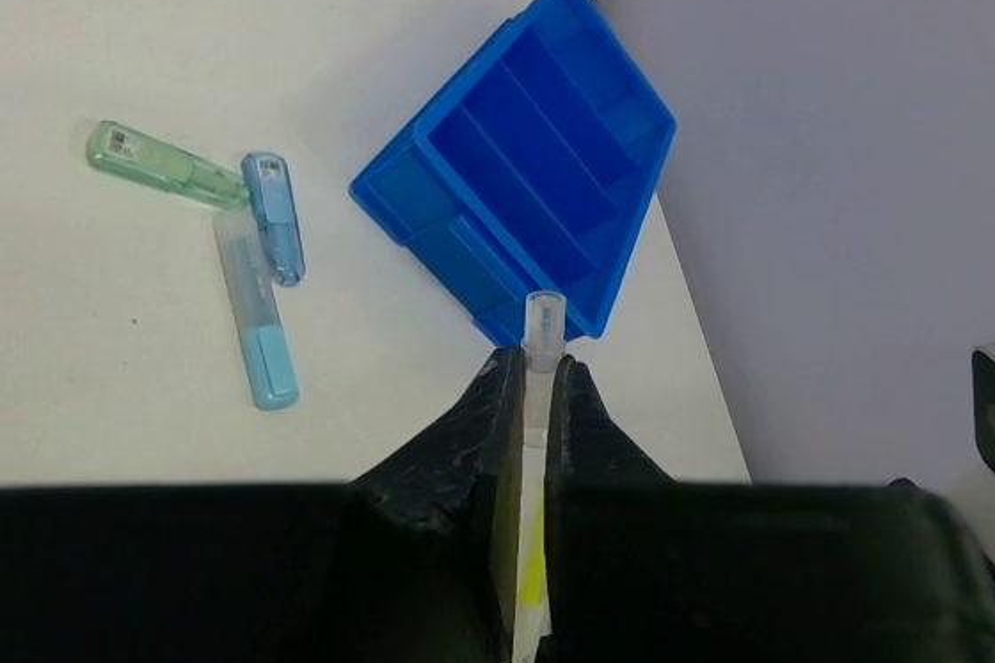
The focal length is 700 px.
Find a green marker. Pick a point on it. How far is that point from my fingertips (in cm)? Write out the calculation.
Where the fingertips would meet: at (540, 372), depth ≈ 14.9 cm
Green marker: at (119, 150), depth ≈ 36.4 cm
Forward = object depth - fingertip depth = 36.4 - 14.9 = 21.5 cm
Right of the fingertips ≈ -23.0 cm
Down from the fingertips ≈ -9.3 cm
Distance = √(forward² + right² + down²) = √(21.5² + (-23.0)² + (-9.3)²) = 32.8 cm
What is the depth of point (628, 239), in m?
0.593
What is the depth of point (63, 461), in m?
0.311
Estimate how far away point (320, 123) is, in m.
0.490
